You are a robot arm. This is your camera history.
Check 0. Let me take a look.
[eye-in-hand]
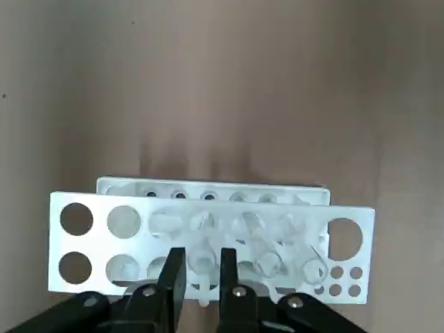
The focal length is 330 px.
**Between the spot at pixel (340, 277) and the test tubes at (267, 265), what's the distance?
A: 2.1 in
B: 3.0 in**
A: 2.1 in

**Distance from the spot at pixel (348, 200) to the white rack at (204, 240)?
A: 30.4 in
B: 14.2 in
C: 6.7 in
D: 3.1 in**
C: 6.7 in

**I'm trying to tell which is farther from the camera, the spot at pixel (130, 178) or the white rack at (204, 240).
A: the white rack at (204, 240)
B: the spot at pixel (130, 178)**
B: the spot at pixel (130, 178)

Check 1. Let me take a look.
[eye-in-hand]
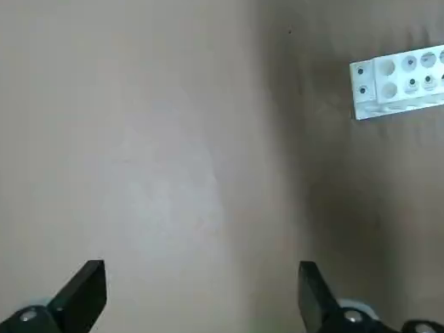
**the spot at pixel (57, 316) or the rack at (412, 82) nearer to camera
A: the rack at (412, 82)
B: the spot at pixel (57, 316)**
B: the spot at pixel (57, 316)

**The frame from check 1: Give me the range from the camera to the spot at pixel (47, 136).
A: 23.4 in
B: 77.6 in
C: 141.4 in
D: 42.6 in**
A: 23.4 in

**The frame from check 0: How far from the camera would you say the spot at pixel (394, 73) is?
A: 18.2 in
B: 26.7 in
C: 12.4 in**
C: 12.4 in

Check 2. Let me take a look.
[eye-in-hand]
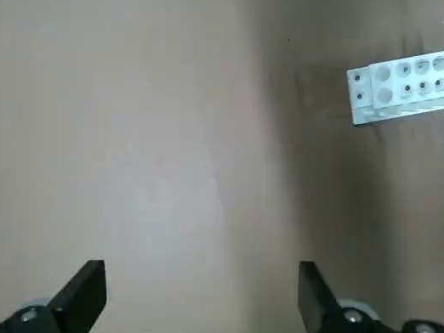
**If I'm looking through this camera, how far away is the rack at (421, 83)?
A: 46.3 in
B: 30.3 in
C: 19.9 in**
C: 19.9 in

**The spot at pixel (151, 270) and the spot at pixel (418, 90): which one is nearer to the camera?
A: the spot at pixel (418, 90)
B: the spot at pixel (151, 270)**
A: the spot at pixel (418, 90)

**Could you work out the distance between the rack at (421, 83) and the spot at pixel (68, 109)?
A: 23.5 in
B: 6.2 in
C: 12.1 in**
A: 23.5 in

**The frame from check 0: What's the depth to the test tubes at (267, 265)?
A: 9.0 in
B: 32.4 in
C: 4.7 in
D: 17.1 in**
A: 9.0 in

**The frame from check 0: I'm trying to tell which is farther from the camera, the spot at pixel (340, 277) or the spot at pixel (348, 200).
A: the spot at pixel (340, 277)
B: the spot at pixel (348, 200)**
B: the spot at pixel (348, 200)

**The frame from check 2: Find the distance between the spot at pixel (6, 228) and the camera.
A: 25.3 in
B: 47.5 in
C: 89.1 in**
A: 25.3 in

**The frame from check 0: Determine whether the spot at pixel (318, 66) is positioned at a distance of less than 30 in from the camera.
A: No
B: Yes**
B: Yes

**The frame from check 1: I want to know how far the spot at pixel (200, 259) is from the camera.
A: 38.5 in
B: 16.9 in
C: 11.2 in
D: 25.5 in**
D: 25.5 in

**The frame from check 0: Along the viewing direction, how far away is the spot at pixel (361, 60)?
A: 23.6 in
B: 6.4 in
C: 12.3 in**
C: 12.3 in

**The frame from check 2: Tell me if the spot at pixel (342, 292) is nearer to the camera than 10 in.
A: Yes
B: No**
B: No

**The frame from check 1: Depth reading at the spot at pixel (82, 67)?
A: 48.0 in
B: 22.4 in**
B: 22.4 in

